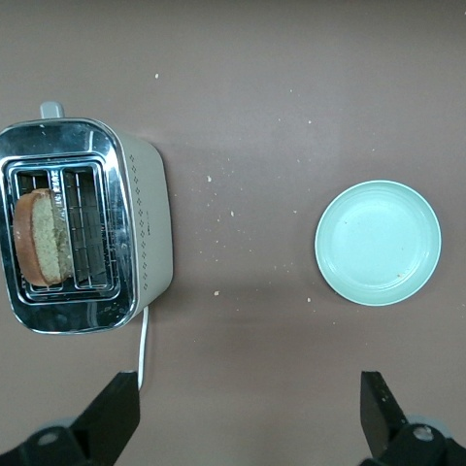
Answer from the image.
How much is the width of the slice @ x=40, y=227 in centimeters? No need to be exact. Write numbers in words.

six centimetres

Which is farther out, the toaster or the mint-green plate?

the mint-green plate

40 centimetres of clearance, enough for the mint-green plate?

yep

